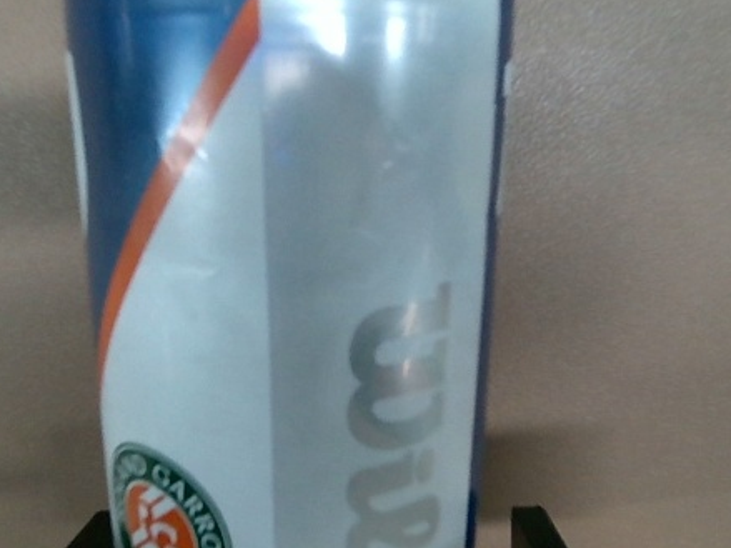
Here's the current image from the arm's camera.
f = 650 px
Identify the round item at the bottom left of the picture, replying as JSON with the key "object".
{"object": "round green and orange logo"}
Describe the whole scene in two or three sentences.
A shiny cylindrical container in blue, white and silver, with an orange curved stripe and Wilson branding, fills much of the view. It is seen against a plain brownish-grey surface. Dark tips, probably the gripper's fingers, show at the bottom edge on either side of it.
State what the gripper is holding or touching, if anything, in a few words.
Nothing clearly; a can is just ahead of it
